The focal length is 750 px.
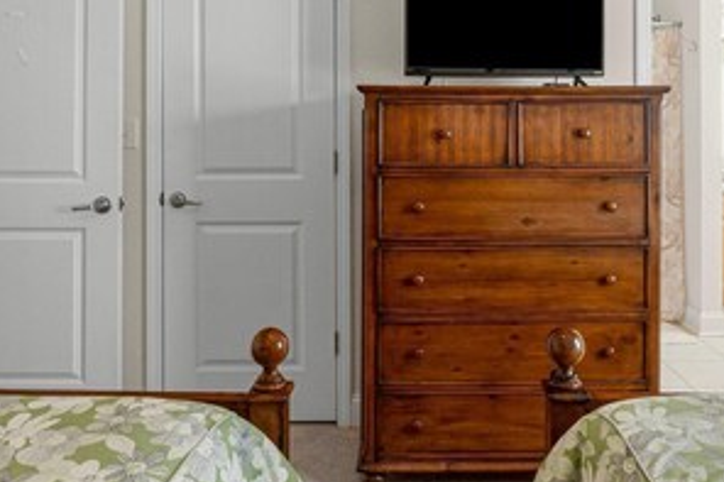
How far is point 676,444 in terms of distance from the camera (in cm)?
120

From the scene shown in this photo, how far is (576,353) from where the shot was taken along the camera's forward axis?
1572 millimetres

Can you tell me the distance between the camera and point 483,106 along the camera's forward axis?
8.38 feet

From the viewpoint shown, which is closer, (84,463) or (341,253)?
(84,463)

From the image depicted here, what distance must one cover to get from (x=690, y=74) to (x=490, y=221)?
2.90 meters

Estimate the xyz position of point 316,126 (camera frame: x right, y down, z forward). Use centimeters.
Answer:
(-18, -49, 313)

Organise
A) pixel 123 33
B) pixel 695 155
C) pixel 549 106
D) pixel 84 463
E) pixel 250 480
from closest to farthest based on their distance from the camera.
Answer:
pixel 84 463 → pixel 250 480 → pixel 549 106 → pixel 123 33 → pixel 695 155

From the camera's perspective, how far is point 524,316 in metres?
2.63

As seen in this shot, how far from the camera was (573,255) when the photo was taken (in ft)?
8.53

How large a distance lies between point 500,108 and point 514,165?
0.67 ft

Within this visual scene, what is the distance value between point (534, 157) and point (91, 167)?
5.99 ft

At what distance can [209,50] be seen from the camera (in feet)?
10.3

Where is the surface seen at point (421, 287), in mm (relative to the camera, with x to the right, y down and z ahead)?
(217, 152, 2649)

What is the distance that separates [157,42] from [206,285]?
1.04 m

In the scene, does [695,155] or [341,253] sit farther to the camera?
[695,155]

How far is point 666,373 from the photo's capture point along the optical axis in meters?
4.08

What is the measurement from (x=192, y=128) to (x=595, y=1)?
175 centimetres

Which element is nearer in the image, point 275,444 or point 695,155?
point 275,444

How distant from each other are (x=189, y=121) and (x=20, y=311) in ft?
3.40

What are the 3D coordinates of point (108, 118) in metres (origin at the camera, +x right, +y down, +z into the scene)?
(-1.05, -0.52, 3.15)

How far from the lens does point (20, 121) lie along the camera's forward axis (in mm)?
3156

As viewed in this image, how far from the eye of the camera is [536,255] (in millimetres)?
2609

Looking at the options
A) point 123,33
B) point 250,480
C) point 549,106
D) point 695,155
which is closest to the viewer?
point 250,480
